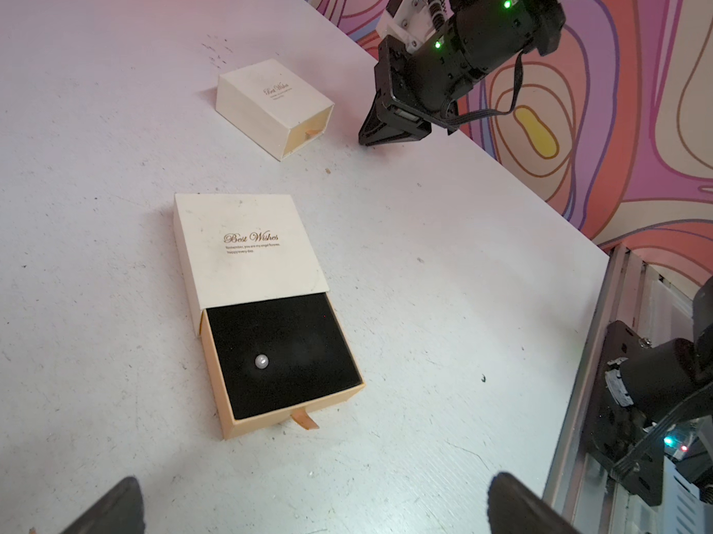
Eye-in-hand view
> Am I, at my fingertips, closer than 73cm to the box at [269, 102]? Reply YES or NO.
YES
